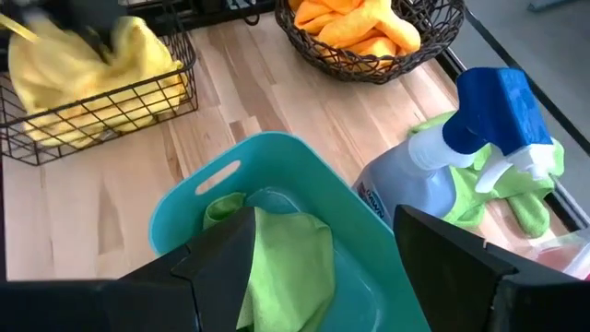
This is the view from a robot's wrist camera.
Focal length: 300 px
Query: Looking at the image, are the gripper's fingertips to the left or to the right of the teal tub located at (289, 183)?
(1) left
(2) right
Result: (2) right
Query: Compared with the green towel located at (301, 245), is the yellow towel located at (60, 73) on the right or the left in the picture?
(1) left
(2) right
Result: (1) left
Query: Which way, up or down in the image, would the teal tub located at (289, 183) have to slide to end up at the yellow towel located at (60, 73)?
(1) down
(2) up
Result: (2) up
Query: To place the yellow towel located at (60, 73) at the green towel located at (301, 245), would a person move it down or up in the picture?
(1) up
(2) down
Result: (2) down
